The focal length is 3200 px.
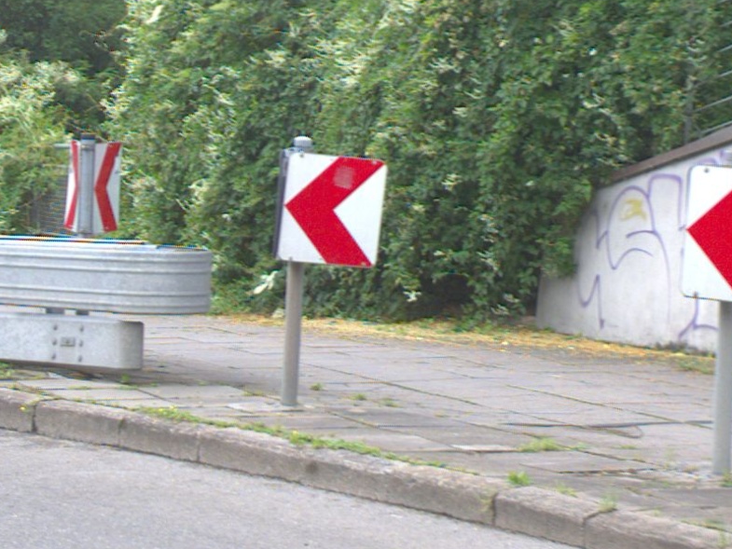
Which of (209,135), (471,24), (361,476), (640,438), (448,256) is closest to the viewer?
(361,476)

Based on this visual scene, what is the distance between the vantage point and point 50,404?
15.2 metres

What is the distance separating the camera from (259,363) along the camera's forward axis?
17.8 m

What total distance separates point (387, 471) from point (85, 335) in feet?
12.9

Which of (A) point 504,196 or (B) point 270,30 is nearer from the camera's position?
(A) point 504,196

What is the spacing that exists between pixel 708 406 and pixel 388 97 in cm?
619

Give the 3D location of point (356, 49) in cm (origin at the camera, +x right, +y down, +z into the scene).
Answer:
(-7, -157, 2246)

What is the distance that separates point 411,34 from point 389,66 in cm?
34

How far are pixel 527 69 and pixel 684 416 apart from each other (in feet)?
18.9

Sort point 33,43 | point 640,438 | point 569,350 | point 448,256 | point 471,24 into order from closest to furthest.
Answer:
1. point 640,438
2. point 569,350
3. point 471,24
4. point 448,256
5. point 33,43

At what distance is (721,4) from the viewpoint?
65.3 ft

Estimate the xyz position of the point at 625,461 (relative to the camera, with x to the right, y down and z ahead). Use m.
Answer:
(1.05, 0.75, 13.01)

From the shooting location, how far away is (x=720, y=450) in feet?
45.5

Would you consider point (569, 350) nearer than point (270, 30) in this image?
Yes

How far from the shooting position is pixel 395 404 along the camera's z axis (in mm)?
15262

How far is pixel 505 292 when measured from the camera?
21073 millimetres

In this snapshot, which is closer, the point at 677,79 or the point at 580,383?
the point at 580,383

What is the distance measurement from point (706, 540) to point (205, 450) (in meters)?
3.08

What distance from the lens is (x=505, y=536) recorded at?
11.7m

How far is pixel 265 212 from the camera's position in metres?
22.7

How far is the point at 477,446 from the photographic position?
44.9ft

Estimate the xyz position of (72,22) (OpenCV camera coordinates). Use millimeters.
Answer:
(-3437, -2928, 37334)

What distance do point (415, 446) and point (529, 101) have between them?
21.8 ft
